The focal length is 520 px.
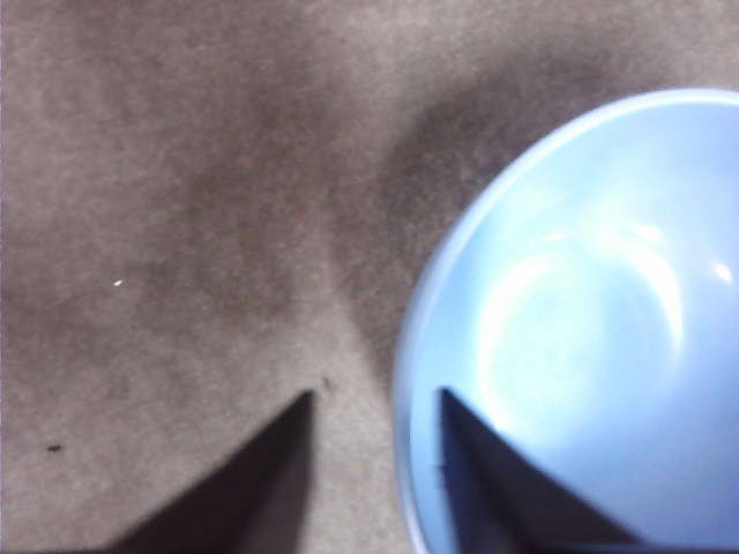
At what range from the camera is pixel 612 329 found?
0.15m

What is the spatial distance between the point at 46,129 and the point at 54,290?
1.63 inches

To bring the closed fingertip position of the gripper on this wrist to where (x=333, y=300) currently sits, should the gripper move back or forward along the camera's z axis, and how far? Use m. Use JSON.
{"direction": "forward", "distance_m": 0.029}

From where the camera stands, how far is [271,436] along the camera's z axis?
97mm

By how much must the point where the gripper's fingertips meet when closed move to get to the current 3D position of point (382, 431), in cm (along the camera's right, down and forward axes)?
(0.0, 1.6, 3.4)

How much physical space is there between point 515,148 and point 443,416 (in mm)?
90

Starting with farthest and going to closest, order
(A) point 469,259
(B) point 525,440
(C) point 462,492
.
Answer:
(B) point 525,440, (A) point 469,259, (C) point 462,492

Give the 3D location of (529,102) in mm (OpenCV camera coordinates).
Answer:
(46, -53, 159)

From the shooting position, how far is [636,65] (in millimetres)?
165

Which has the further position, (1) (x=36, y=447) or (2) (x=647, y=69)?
(2) (x=647, y=69)

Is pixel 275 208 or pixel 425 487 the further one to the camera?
pixel 275 208

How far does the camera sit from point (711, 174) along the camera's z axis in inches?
5.04

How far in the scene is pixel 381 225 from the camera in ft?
0.50

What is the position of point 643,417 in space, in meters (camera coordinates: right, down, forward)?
(0.078, 0.041, 0.155)

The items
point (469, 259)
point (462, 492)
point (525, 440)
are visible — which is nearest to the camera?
point (462, 492)

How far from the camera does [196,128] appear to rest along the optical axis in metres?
0.14

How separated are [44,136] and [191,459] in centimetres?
9.4

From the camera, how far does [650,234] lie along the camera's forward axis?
0.15m

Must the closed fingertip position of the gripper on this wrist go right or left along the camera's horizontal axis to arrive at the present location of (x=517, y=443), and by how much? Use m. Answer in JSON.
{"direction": "right", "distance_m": 0.039}

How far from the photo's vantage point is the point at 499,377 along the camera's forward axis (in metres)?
0.15

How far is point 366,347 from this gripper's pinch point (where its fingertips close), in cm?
3.3

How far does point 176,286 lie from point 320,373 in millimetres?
47

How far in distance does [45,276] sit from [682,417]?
0.18 metres

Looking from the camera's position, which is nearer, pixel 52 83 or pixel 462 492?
pixel 462 492

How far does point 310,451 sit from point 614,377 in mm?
95

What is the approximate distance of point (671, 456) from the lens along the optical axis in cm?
15.2

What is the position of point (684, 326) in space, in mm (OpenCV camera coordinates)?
(89, 14, 153)
